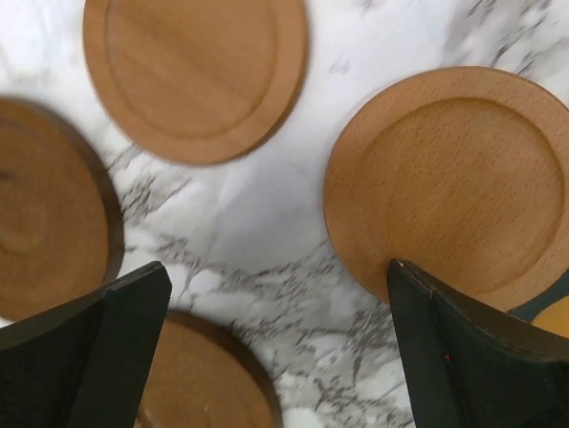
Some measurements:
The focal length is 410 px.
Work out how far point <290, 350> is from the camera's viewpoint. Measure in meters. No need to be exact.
0.18
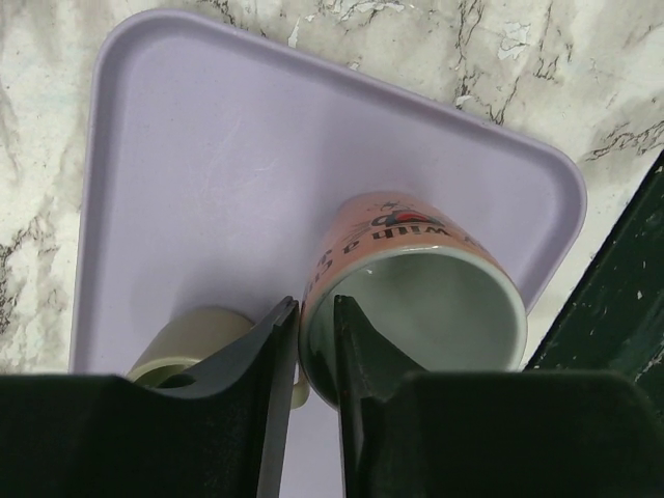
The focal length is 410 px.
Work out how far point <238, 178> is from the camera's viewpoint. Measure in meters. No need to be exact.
0.19
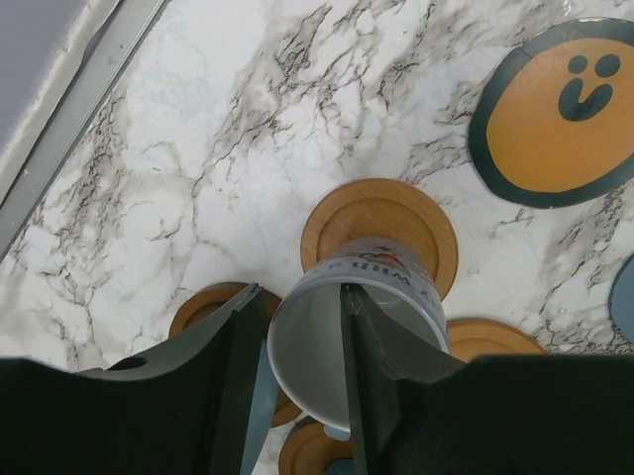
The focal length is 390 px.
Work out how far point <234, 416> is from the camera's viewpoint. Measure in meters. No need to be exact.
0.10
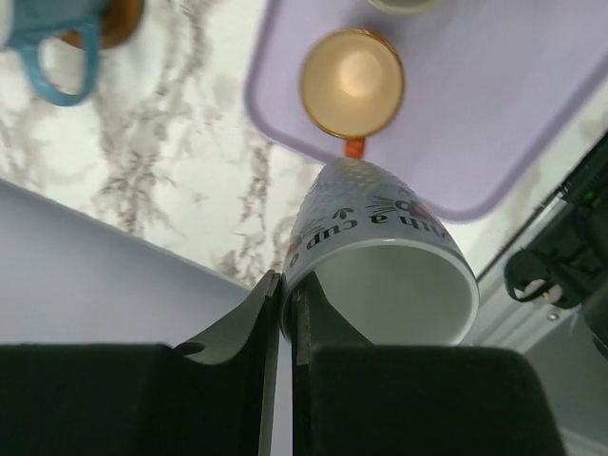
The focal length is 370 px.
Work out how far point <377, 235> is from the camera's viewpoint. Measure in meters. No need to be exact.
0.11
